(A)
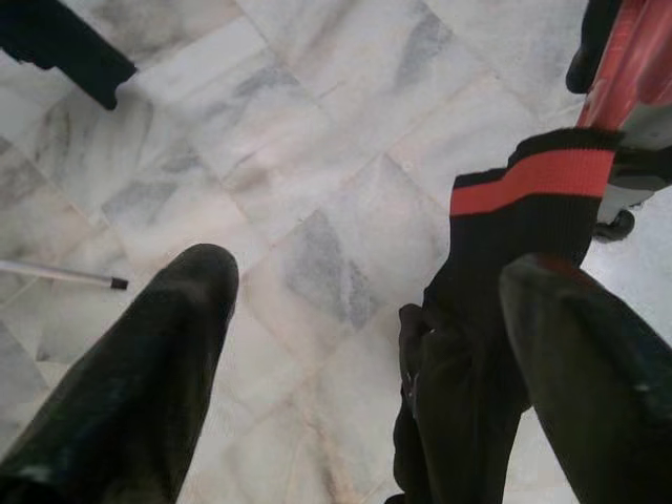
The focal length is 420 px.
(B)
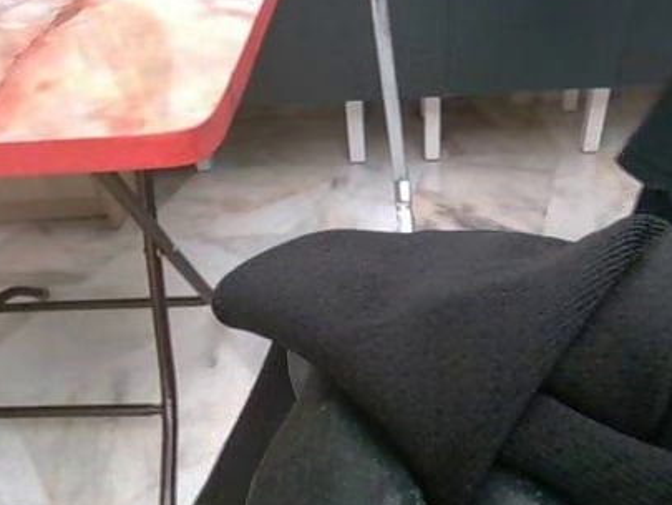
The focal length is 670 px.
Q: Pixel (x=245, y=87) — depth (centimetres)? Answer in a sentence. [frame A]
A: I'd estimate 93.4cm.
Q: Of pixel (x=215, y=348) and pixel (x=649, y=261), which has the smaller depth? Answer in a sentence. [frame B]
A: Pixel (x=649, y=261) is nearer.
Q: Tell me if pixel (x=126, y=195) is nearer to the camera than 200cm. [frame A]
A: Yes.
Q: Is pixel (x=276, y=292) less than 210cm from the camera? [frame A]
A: Yes.
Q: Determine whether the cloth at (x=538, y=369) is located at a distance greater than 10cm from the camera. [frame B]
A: No.
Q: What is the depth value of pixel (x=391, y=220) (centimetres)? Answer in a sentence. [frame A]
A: It's 83.9cm away.
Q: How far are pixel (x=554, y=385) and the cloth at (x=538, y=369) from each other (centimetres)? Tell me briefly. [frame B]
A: Close to 0.4cm.
